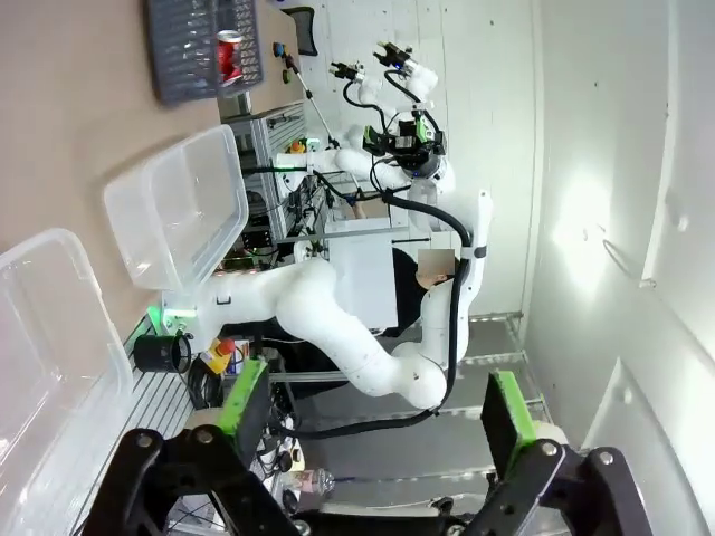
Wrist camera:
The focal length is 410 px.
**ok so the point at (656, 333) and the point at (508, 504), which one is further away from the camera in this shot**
The point at (656, 333)

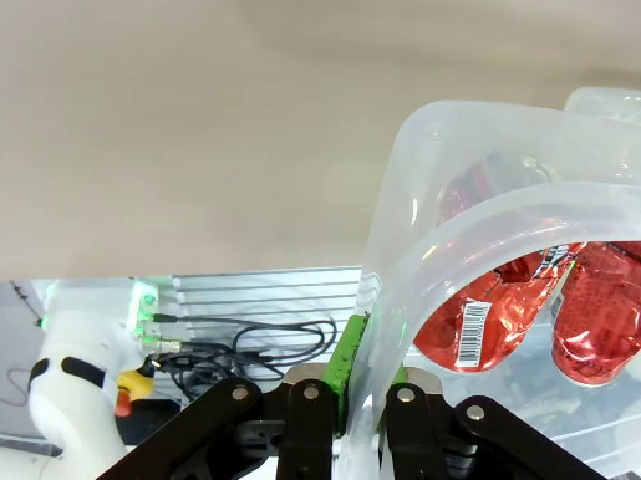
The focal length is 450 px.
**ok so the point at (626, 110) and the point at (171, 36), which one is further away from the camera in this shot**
The point at (626, 110)

